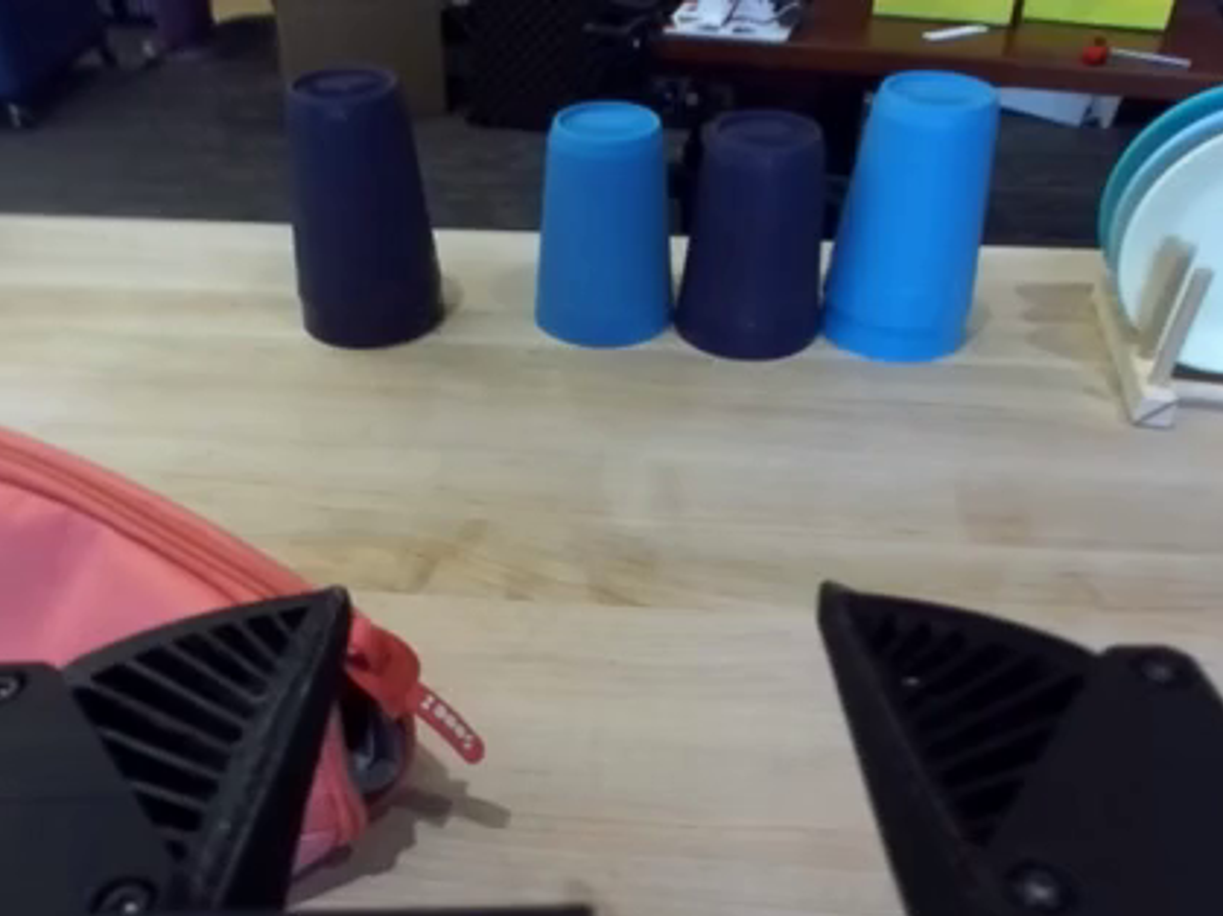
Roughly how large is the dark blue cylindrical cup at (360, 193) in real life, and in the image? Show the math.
True span ~ 12.7 cm
Edge pixels: (348, 71), (375, 344)
Span in pixels = sqrt((375 - 348)**2 + (344 - 71)**2) = 274 px
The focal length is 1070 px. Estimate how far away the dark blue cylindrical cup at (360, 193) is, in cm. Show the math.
Depth = focal length * true span / span in pixels = 1070 * 12.7 / 274 = 49.6 cm
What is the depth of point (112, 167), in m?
3.041
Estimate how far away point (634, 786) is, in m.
0.340
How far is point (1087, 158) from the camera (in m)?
2.973
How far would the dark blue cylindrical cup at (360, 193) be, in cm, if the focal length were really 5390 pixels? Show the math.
Depth = focal length * true span / span in pixels = 5390 * 12.7 / 274 = 249.8 cm
